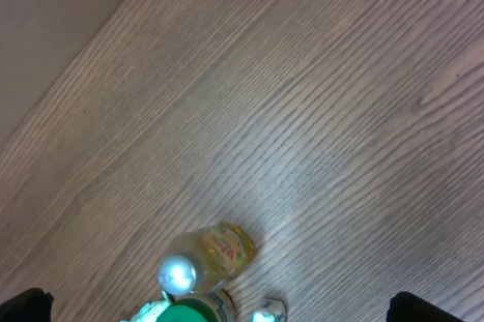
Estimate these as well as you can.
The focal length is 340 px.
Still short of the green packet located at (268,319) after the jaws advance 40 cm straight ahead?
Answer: no
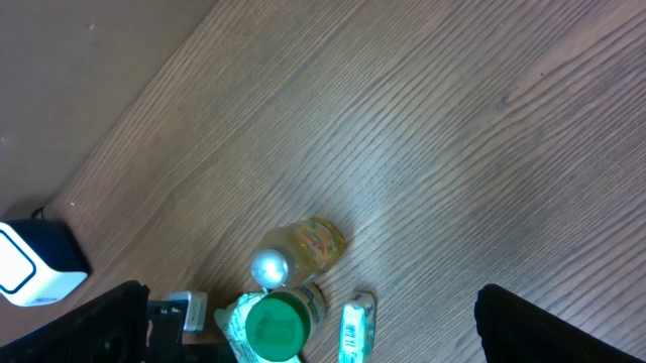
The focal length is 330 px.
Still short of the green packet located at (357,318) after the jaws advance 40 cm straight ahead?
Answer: no
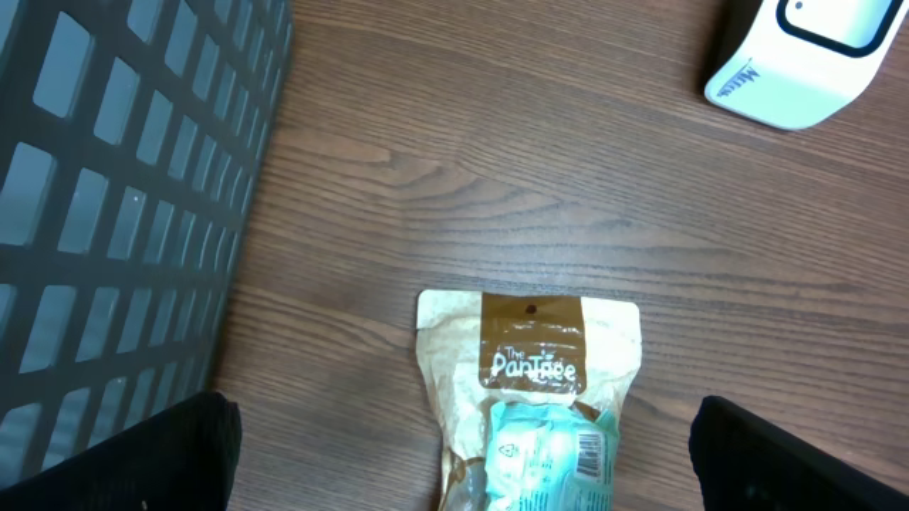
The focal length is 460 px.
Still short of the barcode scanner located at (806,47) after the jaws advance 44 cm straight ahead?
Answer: no
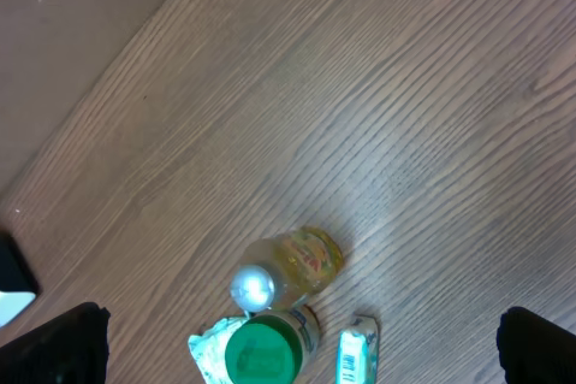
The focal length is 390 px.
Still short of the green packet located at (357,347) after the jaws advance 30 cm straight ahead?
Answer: no
